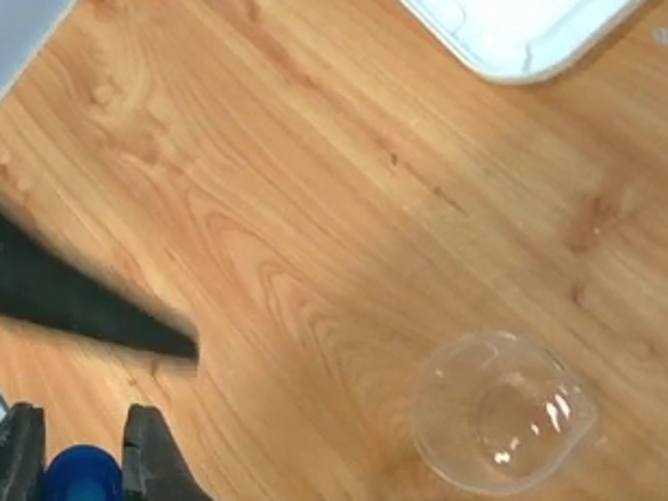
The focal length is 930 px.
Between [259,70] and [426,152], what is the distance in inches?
4.16

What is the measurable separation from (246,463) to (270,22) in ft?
0.75

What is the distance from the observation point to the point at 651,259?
406 mm

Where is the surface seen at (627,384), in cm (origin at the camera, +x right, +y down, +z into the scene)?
(11.2, 5.4, 39.7)

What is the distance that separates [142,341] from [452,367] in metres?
0.26

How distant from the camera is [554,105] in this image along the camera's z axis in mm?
435

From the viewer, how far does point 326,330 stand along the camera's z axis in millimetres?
451

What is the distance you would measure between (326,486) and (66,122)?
268 millimetres

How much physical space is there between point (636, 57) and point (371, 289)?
145 mm

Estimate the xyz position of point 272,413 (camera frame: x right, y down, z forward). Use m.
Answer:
(-0.031, 0.078, 0.451)

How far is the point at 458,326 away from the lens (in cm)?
42.8

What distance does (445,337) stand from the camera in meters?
0.43

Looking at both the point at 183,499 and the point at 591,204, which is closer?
the point at 183,499

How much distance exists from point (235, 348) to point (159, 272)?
0.211 ft

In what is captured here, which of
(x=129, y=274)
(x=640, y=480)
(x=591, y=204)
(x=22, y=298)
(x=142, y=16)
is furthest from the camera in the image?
(x=142, y=16)

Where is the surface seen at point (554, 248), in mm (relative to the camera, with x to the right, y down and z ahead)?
(89, 0, 420)

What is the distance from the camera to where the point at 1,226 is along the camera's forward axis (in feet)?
0.53

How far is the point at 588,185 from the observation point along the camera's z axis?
1.383ft

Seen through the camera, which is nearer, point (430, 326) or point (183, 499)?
point (183, 499)

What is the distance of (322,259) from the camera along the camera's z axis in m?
0.46

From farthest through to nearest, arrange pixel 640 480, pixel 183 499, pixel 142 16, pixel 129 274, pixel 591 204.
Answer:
pixel 142 16, pixel 129 274, pixel 591 204, pixel 640 480, pixel 183 499

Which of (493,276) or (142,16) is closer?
(493,276)

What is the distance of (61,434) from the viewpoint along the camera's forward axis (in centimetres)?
49.7
